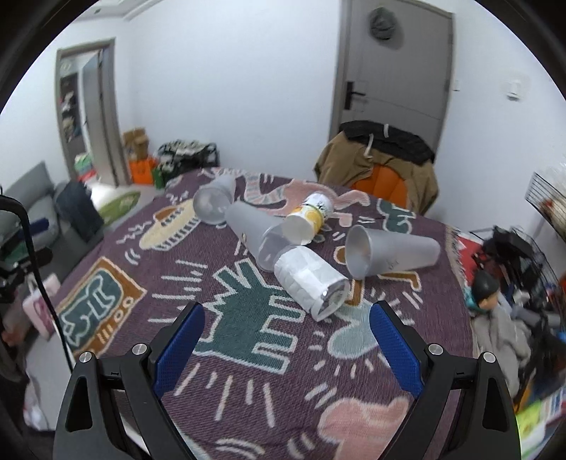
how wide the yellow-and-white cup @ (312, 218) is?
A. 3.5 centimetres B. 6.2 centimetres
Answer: B. 6.2 centimetres
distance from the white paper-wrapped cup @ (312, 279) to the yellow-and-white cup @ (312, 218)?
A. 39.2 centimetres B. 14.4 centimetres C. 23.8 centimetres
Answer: B. 14.4 centimetres
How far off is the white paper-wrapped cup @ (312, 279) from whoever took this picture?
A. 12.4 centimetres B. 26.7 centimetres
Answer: B. 26.7 centimetres
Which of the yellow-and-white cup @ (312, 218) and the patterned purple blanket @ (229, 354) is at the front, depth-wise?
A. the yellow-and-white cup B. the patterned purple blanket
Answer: B. the patterned purple blanket
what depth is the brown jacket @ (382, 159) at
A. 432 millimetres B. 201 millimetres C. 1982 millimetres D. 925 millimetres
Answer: D. 925 millimetres
